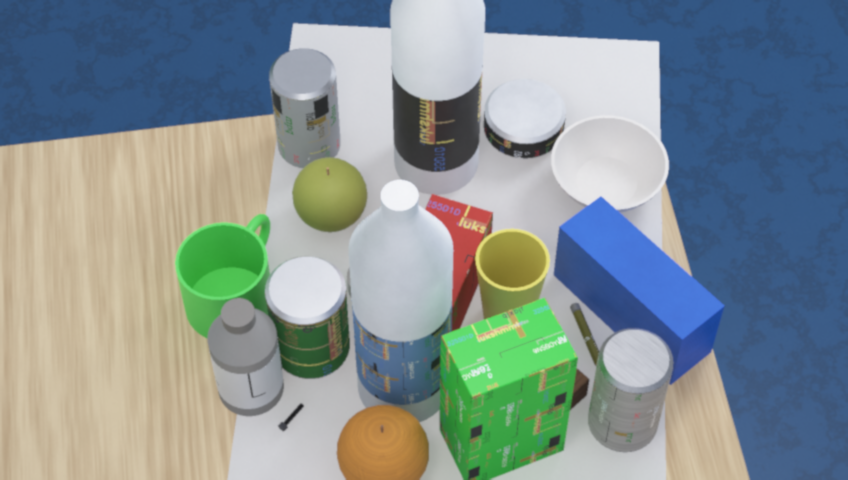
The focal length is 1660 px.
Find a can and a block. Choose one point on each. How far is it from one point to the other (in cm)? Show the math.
Can: pixel (309, 316), depth: about 150.2 cm
Block: pixel (635, 284), depth: about 155.0 cm
Gap across the image: about 30.1 cm
Depth gap = 155.0 - 150.2 = 4.8 cm
Distance = sqrt(gap across the image^2 + depth gap^2) = sqrt(30.1^2 + 4.8^2) = 30.5 cm
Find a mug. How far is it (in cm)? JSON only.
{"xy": [222, 269], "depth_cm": 165.7}
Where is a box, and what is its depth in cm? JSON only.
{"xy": [506, 391], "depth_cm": 140.0}
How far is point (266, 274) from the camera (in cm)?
157.6
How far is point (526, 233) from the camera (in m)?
1.56
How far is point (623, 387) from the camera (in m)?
1.45
